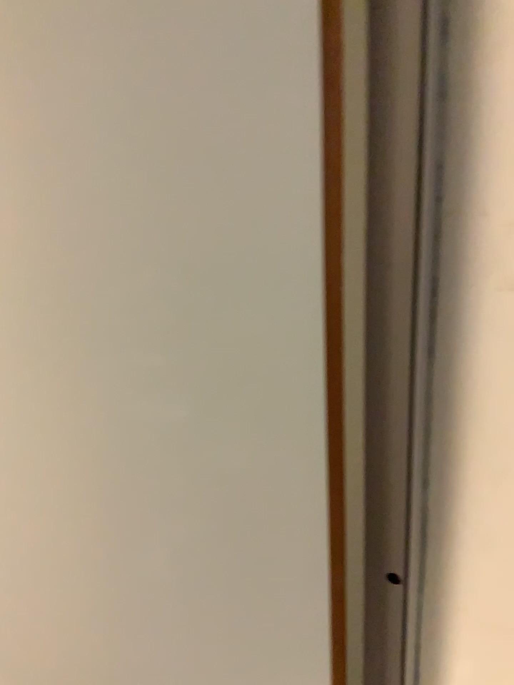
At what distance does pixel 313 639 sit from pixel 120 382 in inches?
12.9

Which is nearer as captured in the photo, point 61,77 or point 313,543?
point 61,77

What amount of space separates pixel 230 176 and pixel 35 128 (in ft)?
0.47

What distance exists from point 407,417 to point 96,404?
0.29 metres

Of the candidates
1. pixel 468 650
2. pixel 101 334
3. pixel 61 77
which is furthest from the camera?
pixel 468 650

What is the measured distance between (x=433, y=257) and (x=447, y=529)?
28 cm

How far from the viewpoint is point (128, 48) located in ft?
1.29

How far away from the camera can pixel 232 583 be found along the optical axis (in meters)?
0.54

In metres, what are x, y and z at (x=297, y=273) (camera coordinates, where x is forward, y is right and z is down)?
(0.45, 0.03, -0.05)

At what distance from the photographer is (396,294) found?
596mm

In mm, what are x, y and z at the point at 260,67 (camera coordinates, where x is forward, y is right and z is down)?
(401, 3, -189)

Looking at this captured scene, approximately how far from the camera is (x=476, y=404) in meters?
0.52

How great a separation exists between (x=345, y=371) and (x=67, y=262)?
15.9 inches

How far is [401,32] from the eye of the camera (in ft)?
1.49

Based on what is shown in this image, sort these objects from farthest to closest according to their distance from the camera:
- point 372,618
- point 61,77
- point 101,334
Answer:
1. point 372,618
2. point 101,334
3. point 61,77

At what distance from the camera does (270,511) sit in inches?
20.3

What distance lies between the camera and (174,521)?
513 mm

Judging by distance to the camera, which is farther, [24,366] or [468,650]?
[468,650]

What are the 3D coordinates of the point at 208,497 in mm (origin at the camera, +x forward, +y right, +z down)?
(507, -42, 145)

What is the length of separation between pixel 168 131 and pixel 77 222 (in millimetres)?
96

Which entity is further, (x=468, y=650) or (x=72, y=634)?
(x=468, y=650)

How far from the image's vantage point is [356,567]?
3.04 feet

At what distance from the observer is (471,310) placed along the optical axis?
497mm
